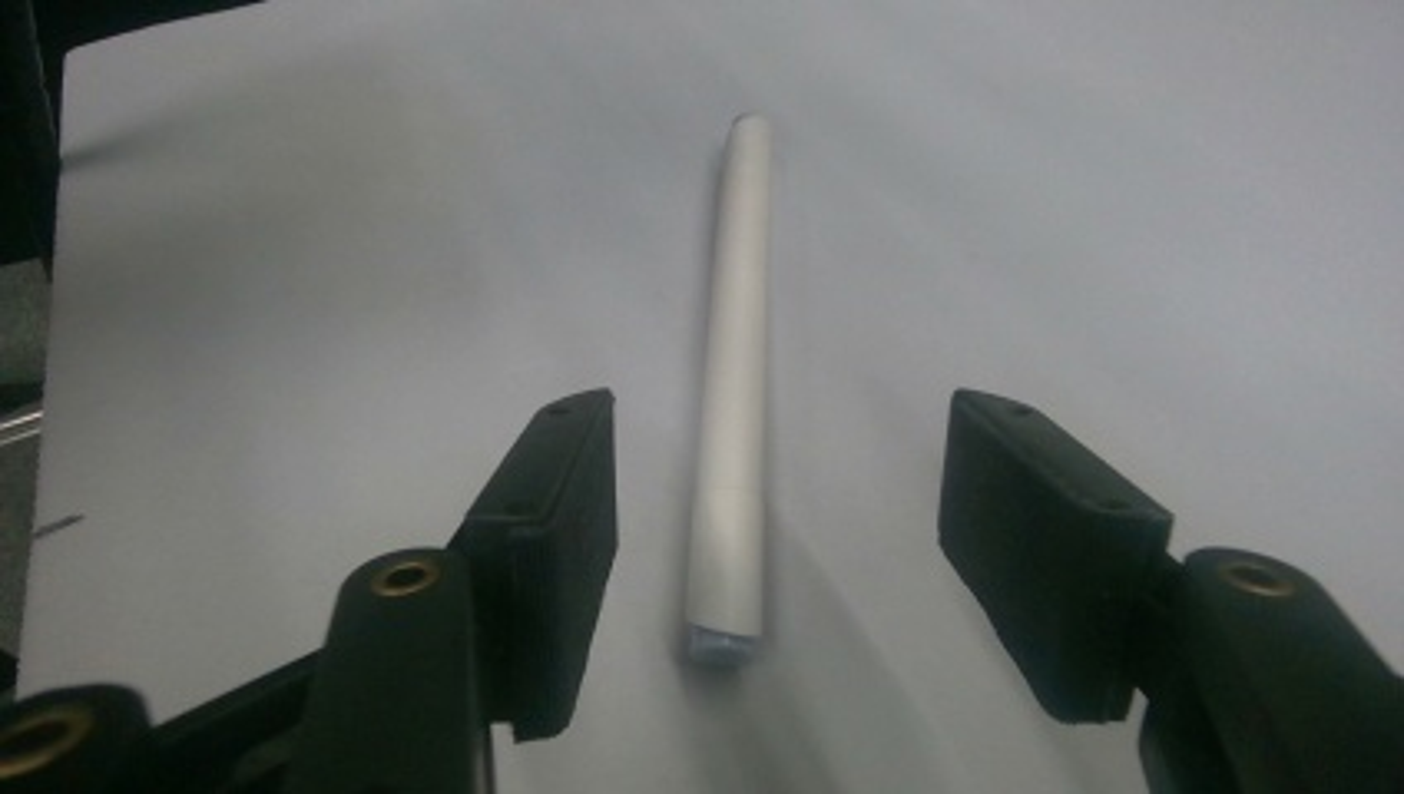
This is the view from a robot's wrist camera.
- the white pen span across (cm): 1.3
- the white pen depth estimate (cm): 14.6
